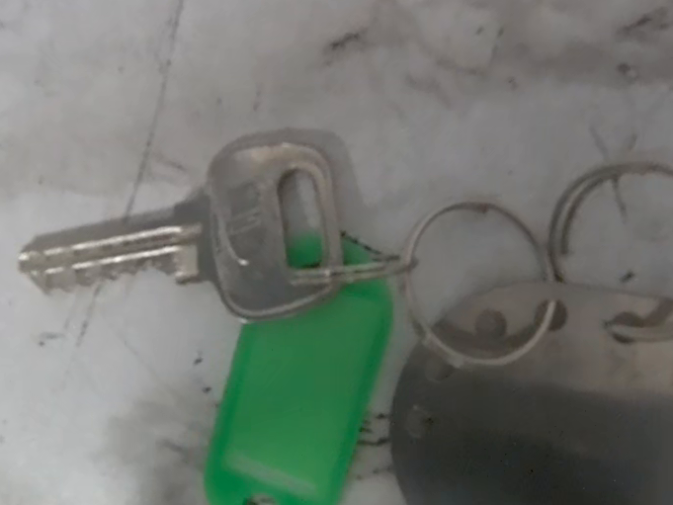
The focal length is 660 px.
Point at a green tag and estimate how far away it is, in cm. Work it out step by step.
Position in the image: (301, 380)
Edges: (225, 387), (360, 427)
Apparent size = √((360 − 225)² + (427 − 387)²) = 141 px
Real size ≈ 2.2 cm
Depth = focal length × real size ÷ apparent size = 660 × 2.2 ÷ 141 = 10.3 cm
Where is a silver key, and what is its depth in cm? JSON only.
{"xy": [215, 240], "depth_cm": 10.4}
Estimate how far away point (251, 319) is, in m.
0.105
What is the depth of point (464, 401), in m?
0.102
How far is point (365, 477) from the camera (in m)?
0.106
